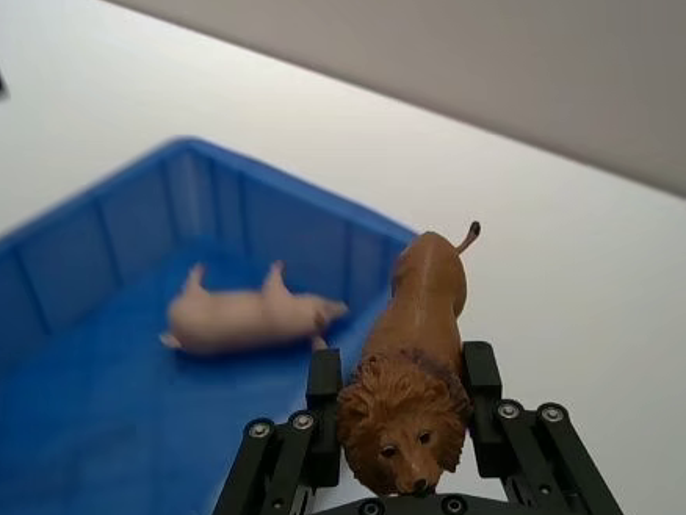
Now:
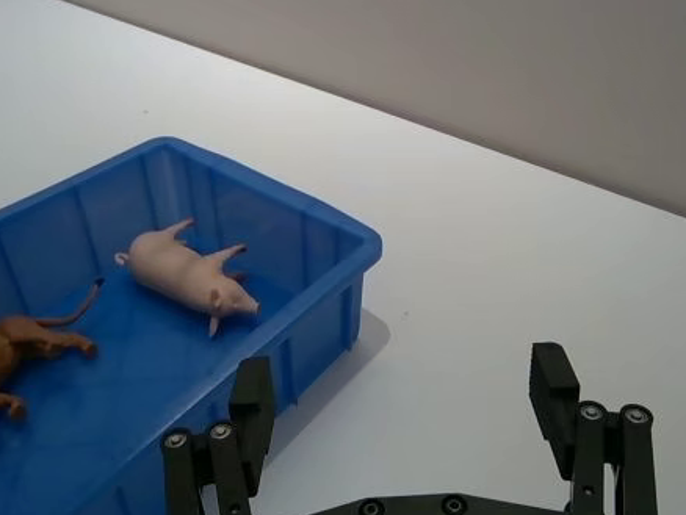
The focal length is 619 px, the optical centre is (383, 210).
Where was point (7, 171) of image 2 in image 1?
[2, 174]
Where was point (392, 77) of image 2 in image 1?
[403, 63]
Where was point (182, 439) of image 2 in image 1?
on the gripper
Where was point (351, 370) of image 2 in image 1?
hidden
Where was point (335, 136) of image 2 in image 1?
[348, 128]
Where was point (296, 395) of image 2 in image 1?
hidden
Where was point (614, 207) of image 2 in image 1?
[640, 198]
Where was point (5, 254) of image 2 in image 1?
[28, 278]
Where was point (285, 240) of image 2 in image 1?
[326, 250]
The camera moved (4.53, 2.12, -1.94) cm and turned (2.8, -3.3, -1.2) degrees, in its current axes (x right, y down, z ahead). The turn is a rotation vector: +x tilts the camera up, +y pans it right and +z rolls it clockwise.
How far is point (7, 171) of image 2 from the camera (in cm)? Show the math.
Same point in image 1: (2, 174)
Lens distortion: small
Without the rotation = (2, 174) rotated by (-2.8, 3.3, 1.2) degrees = (51, 198)
Disparity in x = 51 − 7 = 44 px
Pixels from centre = 51 − 383 = -332 px
Depth = (focal length × move right − pixels from centre × move ahead) / disparity = (619 × 4.53 − (-332) × (-1.94)) / 44 = (2804.07 − 644.08) / 44 = 2159.99 / 44 = 49.1 cm
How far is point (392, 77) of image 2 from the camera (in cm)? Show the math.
Same point in image 1: (403, 63)
Lens distortion: small
Without the rotation = (403, 63) rotated by (-2.8, 3.3, 1.2) degrees = (441, 95)
Disparity in x = 441 − 392 = 49 px
Pixels from centre = 441 − 383 = 58 px
Depth = (focal length × move right − pixels from centre × move ahead) / disparity = (619 × 4.53 − 58 × (-1.94)) / 49 = (2804.07 − (-112.52)) / 49 = 2916.59 / 49 = 59.5 cm
